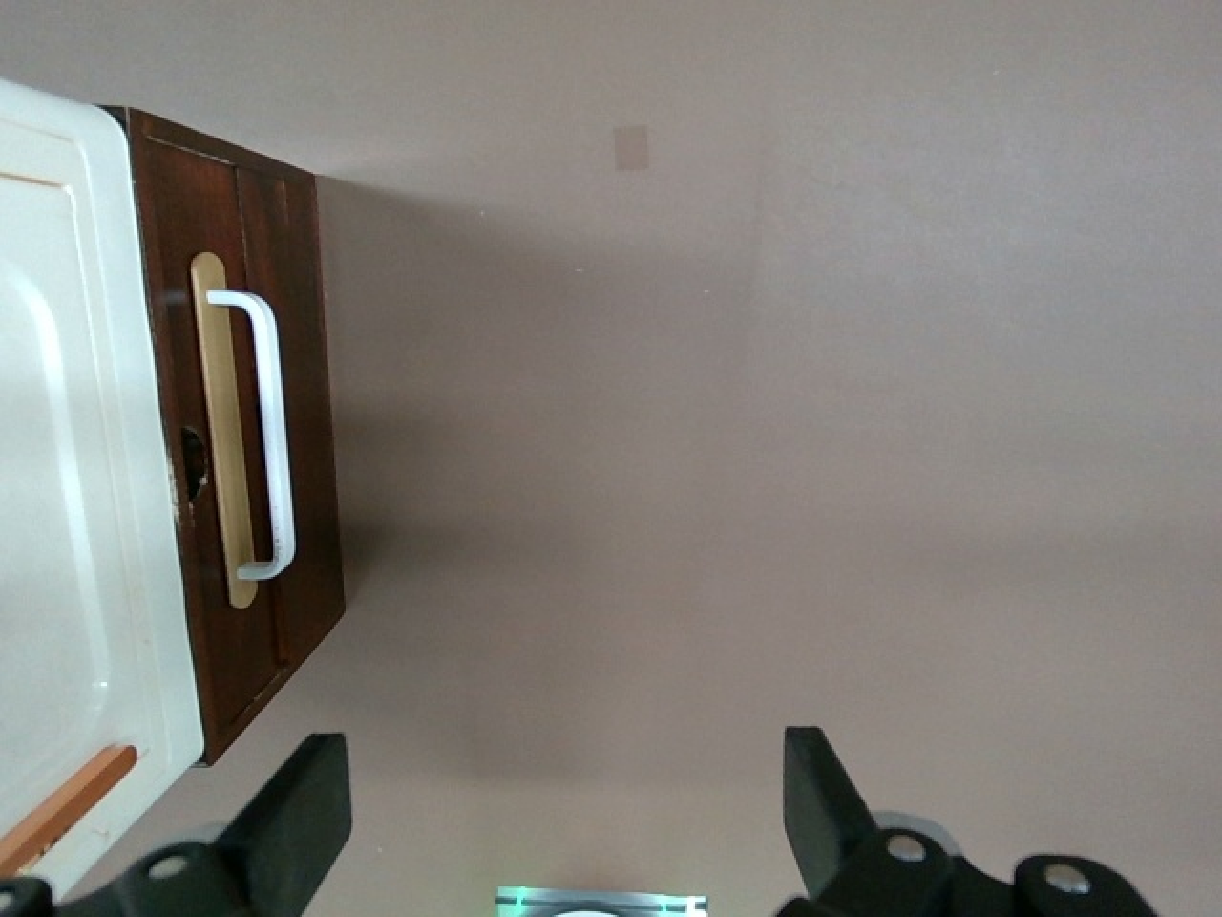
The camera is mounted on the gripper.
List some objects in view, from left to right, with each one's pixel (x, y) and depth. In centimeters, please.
1. wooden stick: [41, 830], 29.7 cm
2. dark brown wooden cabinet: [195, 191], 39.1 cm

